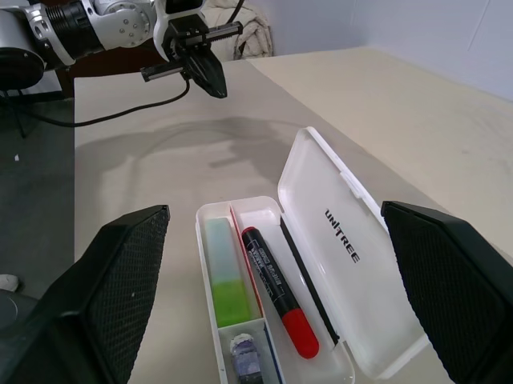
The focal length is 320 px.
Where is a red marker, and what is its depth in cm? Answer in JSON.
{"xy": [296, 324], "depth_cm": 23.4}
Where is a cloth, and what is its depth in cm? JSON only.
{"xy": [255, 44], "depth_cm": 137.2}
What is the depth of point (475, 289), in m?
0.06
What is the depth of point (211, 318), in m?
0.24
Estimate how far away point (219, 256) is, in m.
0.29
